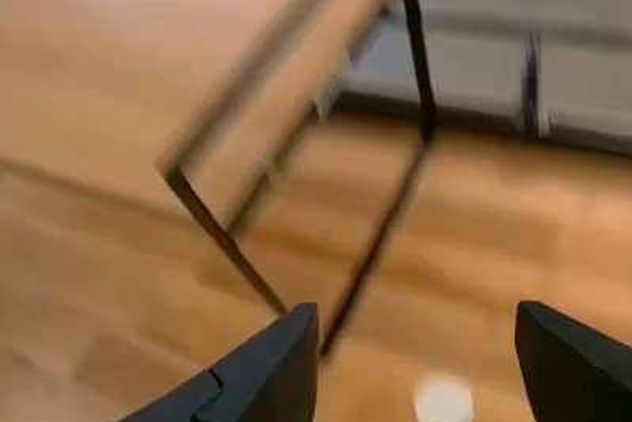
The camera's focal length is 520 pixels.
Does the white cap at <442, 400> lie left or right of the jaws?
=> right
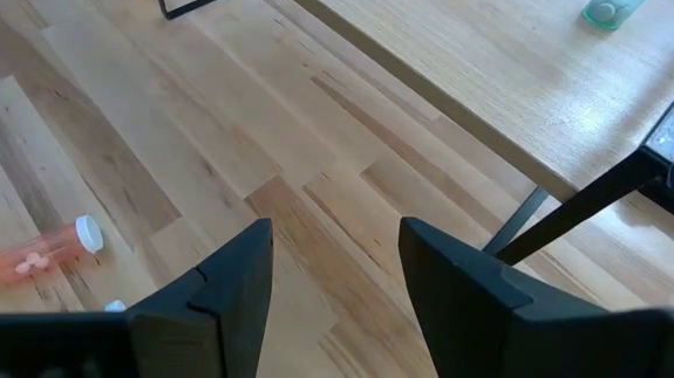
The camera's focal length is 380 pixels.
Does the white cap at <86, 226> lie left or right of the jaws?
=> left
